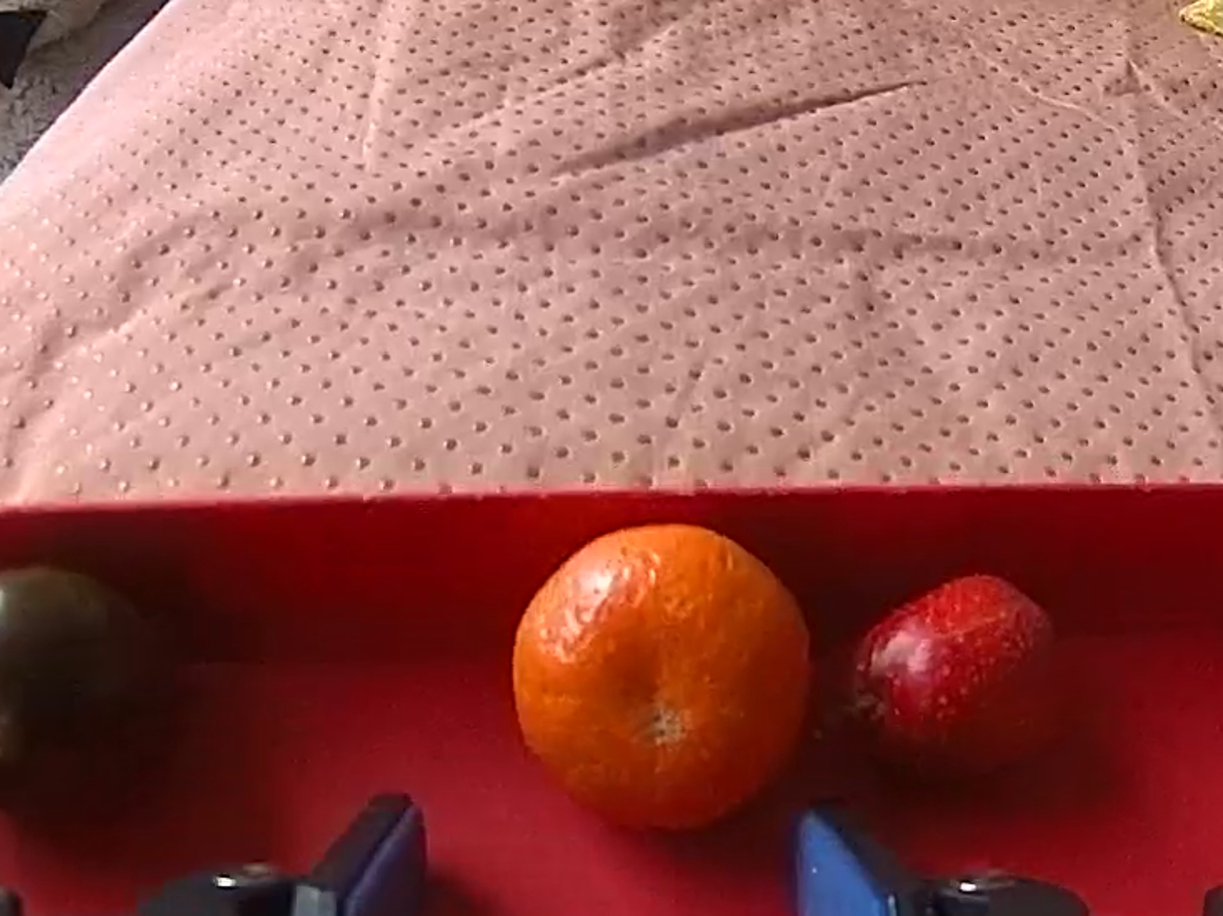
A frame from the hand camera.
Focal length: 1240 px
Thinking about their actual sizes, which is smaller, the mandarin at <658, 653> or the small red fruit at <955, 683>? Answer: the small red fruit
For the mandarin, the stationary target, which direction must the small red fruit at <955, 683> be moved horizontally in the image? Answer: left
